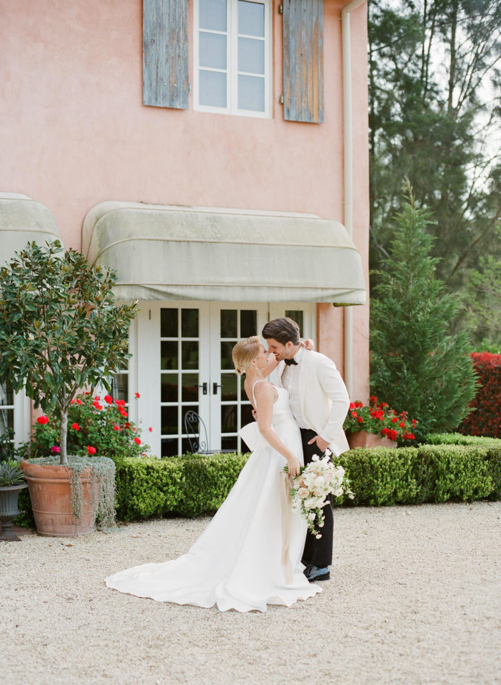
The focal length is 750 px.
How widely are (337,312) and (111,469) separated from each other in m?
4.67

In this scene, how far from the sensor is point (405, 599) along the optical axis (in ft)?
19.1

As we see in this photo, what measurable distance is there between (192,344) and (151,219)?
6.27ft

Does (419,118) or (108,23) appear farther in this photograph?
(419,118)

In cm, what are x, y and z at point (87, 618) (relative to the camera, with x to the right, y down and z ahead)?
(-118, 199, 539)

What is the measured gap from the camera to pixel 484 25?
19.2 m

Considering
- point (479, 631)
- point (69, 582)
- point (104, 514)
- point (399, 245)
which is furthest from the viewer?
point (399, 245)

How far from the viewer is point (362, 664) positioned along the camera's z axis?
4551mm

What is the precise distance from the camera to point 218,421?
1060 cm

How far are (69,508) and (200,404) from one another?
3.03 m

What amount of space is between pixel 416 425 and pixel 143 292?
4.79 meters

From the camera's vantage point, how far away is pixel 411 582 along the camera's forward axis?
20.6ft

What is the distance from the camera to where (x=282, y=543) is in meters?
5.95

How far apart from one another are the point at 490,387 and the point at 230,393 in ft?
18.7

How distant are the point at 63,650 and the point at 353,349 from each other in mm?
7450

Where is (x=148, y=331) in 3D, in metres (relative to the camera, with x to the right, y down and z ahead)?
(-1.40, -0.15, 10.27)

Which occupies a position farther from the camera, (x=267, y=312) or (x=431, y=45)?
(x=431, y=45)

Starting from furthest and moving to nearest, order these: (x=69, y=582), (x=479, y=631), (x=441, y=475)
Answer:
(x=441, y=475)
(x=69, y=582)
(x=479, y=631)

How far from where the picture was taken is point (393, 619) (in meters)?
5.33

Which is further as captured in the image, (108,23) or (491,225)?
(491,225)

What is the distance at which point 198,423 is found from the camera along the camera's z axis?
10.4 metres

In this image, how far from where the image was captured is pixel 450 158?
18.7m

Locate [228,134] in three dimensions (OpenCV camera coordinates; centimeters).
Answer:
(-31, -300, 1077)
